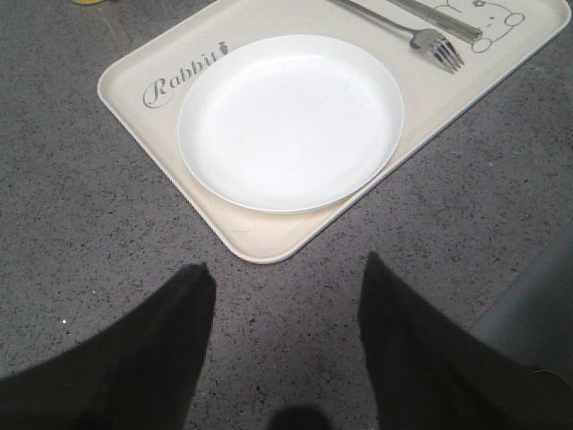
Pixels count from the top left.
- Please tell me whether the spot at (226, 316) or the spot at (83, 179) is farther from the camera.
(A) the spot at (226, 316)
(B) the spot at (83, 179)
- B
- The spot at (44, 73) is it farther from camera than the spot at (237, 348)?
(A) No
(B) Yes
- B
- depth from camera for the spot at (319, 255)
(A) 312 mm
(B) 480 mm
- A
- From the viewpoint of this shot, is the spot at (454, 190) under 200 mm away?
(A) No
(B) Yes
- A
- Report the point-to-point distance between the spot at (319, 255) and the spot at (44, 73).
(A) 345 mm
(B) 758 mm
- A
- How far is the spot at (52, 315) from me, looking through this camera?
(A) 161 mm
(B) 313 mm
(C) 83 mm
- B
